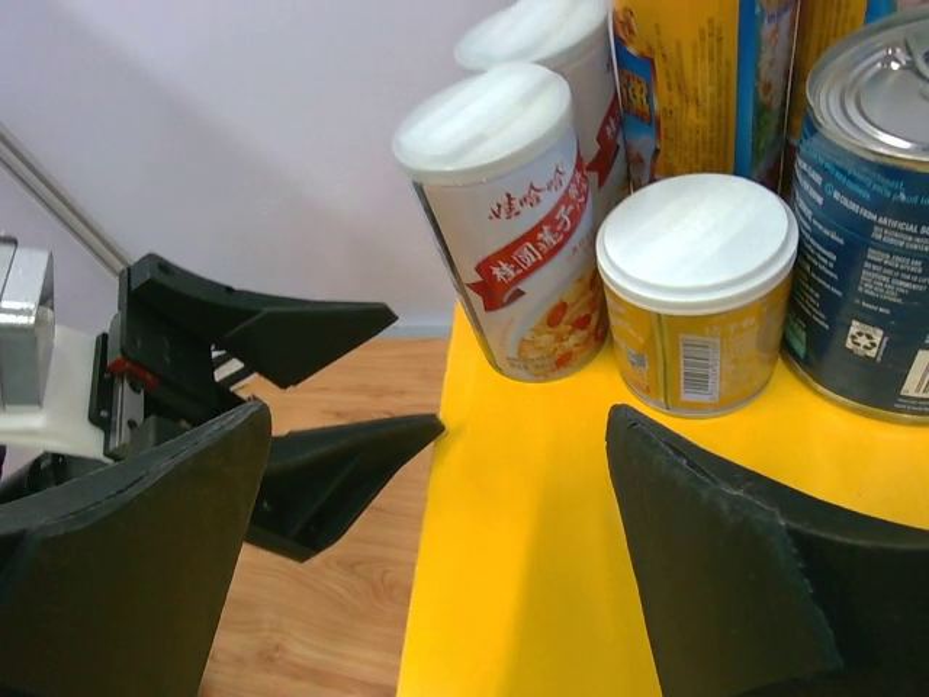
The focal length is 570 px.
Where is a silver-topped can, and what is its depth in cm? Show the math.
Pixel: (857, 333)
Opposite edges: (857, 32), (857, 410)
Span in pixels = 410 − 32 = 378 px
Real span ≈ 12.7 cm
Distance = focal length × real span / span in pixels = 570 × 12.7 / 378 = 19.2 cm
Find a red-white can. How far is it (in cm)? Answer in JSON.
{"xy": [488, 153], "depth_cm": 18.4}
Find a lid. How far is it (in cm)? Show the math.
Pixel: (698, 243)
Opposite edges: (597, 244), (796, 244)
Span in pixels = 796 − 597 = 199 px
Real span ≈ 6.4 cm
Distance = focal length × real span / span in pixels = 570 × 6.4 / 199 = 18.3 cm
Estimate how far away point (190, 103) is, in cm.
64.8
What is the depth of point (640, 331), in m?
0.204
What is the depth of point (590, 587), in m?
0.201
